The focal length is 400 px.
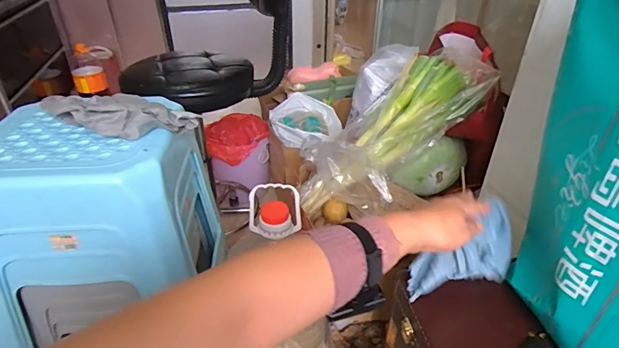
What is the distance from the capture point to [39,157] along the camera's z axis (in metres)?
0.524

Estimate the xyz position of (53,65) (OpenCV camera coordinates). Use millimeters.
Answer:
(-1310, -554, 2006)

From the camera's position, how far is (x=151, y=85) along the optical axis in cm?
92.8

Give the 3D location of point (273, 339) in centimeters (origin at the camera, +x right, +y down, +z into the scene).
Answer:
(-3.0, 13.4, 31.5)

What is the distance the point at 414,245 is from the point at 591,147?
0.621ft

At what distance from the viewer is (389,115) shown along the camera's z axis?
915mm

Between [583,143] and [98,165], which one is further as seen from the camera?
[98,165]

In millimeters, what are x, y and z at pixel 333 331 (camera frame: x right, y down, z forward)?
(58, 378, 937)

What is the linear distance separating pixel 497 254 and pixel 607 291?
146 mm

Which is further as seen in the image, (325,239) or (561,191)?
(561,191)

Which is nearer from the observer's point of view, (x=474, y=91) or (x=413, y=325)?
(x=413, y=325)

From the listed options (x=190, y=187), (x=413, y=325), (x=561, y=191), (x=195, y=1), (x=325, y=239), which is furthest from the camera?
(x=195, y=1)

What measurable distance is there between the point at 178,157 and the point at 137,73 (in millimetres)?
494

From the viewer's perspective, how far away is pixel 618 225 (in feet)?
1.187

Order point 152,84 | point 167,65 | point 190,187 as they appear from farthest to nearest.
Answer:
point 167,65 > point 152,84 > point 190,187

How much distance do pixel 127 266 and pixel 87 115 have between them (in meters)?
0.222

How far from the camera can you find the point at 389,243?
39.8 centimetres

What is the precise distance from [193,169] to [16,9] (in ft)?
4.991

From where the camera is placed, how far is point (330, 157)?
93.0 cm

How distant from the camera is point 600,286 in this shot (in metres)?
0.383

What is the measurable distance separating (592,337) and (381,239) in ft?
0.751

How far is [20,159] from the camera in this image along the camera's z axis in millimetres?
519

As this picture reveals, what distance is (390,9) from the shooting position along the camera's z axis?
5.013 ft
